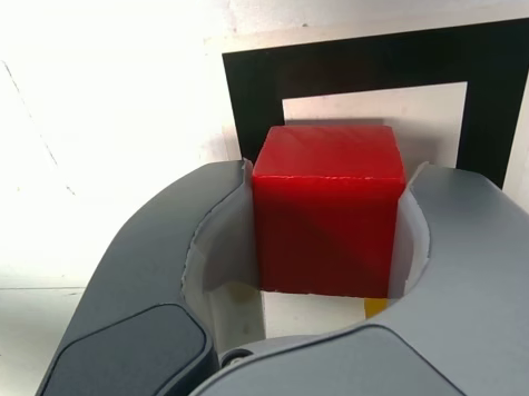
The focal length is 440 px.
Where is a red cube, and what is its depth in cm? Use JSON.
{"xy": [327, 181], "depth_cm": 10.9}
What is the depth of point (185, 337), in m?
0.070
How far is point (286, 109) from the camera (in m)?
0.154
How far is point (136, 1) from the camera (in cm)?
13.7
